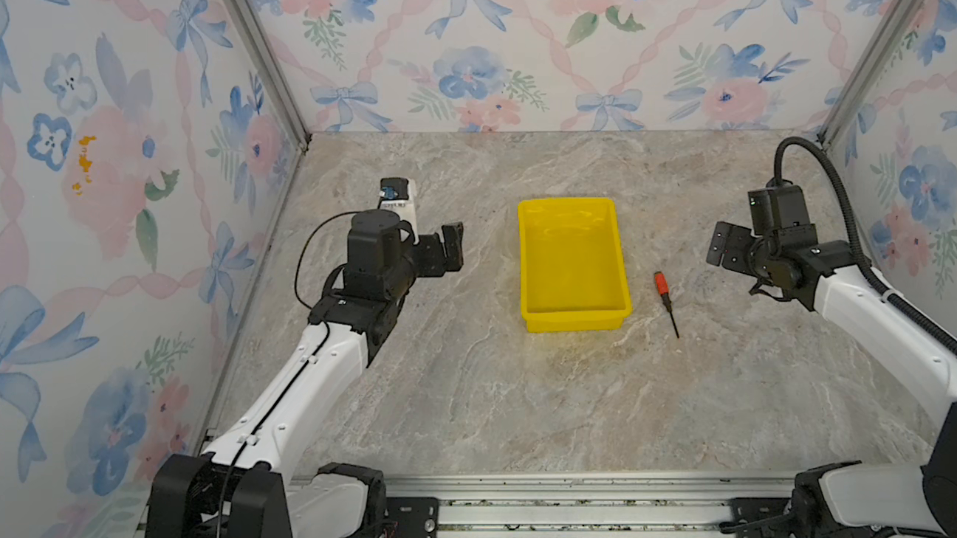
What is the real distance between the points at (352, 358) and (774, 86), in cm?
99.3
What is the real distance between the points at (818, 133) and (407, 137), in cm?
92.7
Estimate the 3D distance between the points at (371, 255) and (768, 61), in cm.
88.3
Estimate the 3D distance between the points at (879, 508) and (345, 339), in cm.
57.5
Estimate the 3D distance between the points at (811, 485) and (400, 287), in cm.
56.0
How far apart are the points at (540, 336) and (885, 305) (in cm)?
53.2
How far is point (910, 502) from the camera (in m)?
0.515
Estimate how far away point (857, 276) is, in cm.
57.5
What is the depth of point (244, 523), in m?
0.399
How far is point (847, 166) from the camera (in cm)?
120.7
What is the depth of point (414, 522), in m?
0.758
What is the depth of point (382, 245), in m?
0.641
